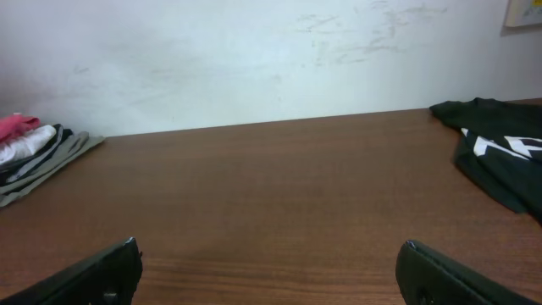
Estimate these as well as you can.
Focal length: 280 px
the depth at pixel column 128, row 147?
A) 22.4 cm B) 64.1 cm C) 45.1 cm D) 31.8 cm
B) 64.1 cm
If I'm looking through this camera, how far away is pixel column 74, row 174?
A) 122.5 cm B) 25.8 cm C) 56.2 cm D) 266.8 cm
C) 56.2 cm
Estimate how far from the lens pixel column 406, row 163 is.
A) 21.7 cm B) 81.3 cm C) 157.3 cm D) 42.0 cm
D) 42.0 cm
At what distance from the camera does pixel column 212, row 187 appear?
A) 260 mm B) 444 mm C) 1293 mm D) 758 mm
B) 444 mm
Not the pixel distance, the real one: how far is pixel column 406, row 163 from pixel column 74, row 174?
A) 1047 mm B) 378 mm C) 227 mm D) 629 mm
D) 629 mm
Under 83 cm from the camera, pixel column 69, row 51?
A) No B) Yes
B) Yes
